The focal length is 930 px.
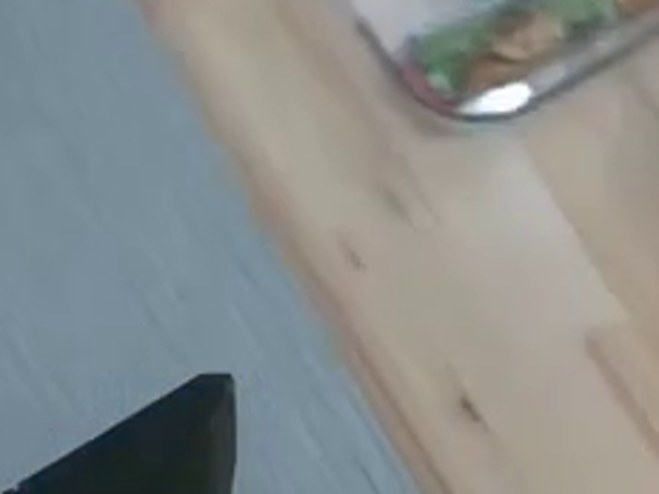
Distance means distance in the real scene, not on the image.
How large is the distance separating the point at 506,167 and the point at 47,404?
212mm

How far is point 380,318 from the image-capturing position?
0.38 meters

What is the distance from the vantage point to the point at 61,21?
388 millimetres

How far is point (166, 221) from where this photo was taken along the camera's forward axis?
382 mm

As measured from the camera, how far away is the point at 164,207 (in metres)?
0.38

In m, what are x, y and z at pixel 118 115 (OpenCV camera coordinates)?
(-0.087, -0.054, 0.385)

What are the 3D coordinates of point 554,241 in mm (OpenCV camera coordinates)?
(93, -2, 375)

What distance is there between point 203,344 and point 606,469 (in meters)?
0.17

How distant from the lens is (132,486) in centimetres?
7.5

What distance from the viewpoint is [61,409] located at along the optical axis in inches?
15.10

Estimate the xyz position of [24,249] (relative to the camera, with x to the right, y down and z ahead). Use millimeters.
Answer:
(-126, 1, 386)

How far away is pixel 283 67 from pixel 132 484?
0.32m

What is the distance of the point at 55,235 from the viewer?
0.39 meters

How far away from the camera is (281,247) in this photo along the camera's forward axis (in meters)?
0.38

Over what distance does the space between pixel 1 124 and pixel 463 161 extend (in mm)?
192

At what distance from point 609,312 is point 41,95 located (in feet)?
0.82

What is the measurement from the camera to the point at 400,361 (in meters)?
0.38

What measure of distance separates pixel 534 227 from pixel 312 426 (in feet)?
0.40
